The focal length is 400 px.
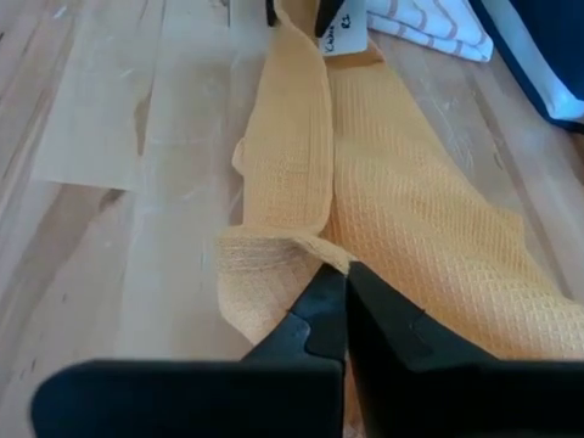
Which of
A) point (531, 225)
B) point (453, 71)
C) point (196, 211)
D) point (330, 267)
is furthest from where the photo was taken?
point (453, 71)

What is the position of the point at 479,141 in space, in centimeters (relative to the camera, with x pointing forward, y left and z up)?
(31.2, -15.2, 6.2)

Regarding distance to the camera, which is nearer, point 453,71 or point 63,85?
point 63,85

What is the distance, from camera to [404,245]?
181 mm

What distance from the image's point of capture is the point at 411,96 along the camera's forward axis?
28.3 centimetres

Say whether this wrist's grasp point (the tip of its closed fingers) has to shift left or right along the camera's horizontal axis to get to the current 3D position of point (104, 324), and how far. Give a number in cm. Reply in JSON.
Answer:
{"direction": "left", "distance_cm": 8.6}

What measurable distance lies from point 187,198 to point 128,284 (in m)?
0.05

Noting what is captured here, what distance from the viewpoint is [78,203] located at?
6.86 inches

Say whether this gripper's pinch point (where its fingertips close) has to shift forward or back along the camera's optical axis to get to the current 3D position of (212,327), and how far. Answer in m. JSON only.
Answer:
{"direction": "forward", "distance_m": 0.057}

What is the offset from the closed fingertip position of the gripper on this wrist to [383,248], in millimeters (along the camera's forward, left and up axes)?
(73, -28, 5)

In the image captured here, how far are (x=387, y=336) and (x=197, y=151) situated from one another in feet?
0.55

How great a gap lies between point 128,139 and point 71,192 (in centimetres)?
4.0

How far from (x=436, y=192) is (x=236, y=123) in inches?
4.71

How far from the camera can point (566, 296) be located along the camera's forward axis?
0.831 ft

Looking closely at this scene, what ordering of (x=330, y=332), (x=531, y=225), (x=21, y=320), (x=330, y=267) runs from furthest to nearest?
(x=531, y=225) → (x=21, y=320) → (x=330, y=267) → (x=330, y=332)

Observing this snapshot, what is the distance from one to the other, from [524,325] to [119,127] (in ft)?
0.68

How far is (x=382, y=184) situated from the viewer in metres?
0.21

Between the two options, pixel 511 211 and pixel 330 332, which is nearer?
pixel 330 332

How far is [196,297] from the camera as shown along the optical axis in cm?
17.0

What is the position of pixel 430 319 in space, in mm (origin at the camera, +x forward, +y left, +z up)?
(71, -25, -18)

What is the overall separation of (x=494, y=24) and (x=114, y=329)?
474 millimetres

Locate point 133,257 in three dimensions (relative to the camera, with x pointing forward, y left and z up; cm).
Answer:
(17.0, 6.7, -1.6)

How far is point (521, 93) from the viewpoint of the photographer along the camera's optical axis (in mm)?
385

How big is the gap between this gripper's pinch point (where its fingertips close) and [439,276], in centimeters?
8.2

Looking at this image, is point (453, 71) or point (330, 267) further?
point (453, 71)

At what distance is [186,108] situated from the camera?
22.4 cm

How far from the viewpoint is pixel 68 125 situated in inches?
7.60
